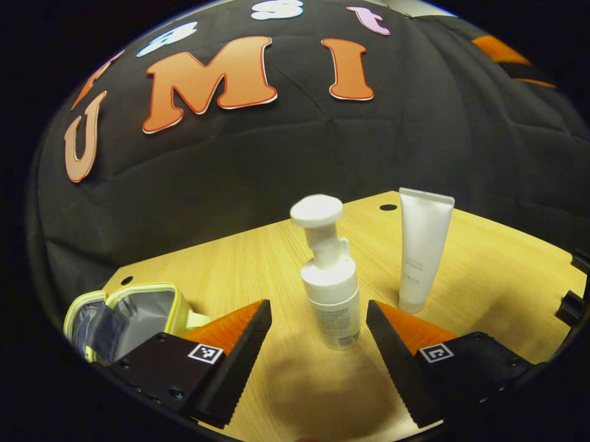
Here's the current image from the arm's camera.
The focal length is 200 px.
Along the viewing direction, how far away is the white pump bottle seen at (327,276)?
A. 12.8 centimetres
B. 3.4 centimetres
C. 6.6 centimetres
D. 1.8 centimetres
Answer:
A
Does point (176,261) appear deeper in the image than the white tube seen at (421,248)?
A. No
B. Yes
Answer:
B
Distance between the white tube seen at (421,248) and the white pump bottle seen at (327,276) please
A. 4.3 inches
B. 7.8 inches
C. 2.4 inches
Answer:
A
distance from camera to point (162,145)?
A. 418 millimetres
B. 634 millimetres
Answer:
A
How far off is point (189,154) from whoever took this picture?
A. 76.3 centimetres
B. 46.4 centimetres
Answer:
B
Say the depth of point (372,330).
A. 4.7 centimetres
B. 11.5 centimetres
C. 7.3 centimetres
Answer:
B
